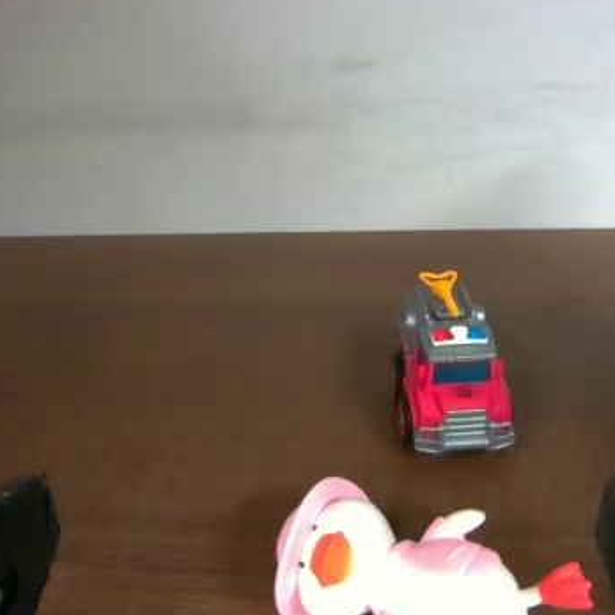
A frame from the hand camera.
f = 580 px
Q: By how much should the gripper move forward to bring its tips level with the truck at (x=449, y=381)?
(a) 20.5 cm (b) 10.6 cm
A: a
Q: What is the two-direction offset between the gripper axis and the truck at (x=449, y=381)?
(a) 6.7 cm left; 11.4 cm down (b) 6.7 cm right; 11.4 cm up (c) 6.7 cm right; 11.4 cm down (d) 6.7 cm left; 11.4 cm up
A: c
